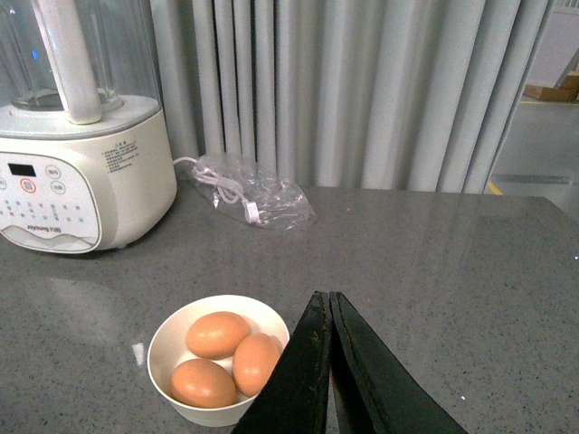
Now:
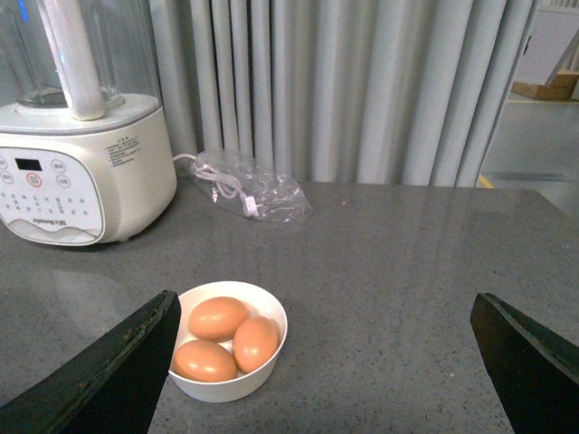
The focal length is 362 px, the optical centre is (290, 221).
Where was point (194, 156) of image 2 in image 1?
[194, 160]
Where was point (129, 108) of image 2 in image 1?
[128, 112]
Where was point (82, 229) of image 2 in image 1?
[78, 236]
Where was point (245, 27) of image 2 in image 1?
[248, 27]
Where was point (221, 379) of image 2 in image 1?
[219, 404]
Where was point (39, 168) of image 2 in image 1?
[33, 174]
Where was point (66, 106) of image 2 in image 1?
[62, 109]
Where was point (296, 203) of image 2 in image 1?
[299, 210]
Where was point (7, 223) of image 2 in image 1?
[1, 230]
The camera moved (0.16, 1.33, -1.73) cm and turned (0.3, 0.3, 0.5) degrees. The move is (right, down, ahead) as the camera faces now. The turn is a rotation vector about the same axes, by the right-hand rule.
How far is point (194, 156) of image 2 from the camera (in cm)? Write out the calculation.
Same point in image 1: (194, 160)
Lens distortion: small
Without the rotation = (194, 160) rotated by (-0.3, -0.3, -0.5) degrees = (192, 163)
Disparity in y = 163 − 156 = 7 px, too small to triangulate
Depth by eye ≈ 70.0 cm
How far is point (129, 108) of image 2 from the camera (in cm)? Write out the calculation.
Same point in image 1: (128, 112)
Lens distortion: small
Without the rotation = (128, 112) rotated by (-0.3, -0.3, -0.5) degrees = (125, 115)
Disparity in y = 115 − 108 = 7 px, too small to triangulate
Depth by eye ≈ 49.1 cm
